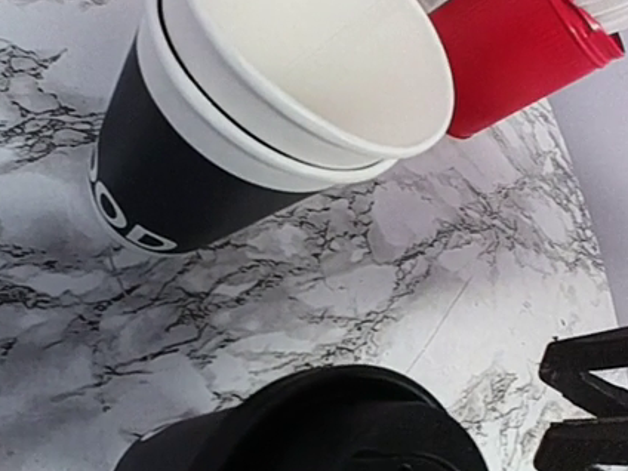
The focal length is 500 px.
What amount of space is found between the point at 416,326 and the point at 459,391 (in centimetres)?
5.5

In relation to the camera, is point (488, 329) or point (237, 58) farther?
point (488, 329)

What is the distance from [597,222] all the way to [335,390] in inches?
25.67

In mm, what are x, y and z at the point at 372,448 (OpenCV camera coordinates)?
(12, 40, 89)

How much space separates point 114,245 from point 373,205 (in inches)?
6.34

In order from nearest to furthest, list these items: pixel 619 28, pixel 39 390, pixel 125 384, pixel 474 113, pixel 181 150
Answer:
pixel 181 150 < pixel 39 390 < pixel 125 384 < pixel 619 28 < pixel 474 113

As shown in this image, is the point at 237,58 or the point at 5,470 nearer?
the point at 237,58

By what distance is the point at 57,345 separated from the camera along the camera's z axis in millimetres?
166

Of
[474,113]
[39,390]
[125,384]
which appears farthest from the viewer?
[474,113]

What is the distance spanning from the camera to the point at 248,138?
10.9cm

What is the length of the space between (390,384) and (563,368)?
77 mm

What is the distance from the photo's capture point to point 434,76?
0.479ft

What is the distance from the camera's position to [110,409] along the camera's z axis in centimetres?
17.0

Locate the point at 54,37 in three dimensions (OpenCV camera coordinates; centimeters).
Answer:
(-12.0, -9.8, 20.4)

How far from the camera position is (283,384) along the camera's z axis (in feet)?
0.318

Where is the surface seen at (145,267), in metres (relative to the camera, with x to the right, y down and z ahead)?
(-0.070, 0.013, 0.199)

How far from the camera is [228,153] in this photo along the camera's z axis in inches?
4.58

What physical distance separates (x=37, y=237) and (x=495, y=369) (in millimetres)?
301

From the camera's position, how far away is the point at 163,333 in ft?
0.638

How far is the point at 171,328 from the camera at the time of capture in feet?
0.647

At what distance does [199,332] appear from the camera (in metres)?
0.205

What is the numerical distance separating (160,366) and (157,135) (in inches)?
4.09

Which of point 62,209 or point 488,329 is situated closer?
point 62,209
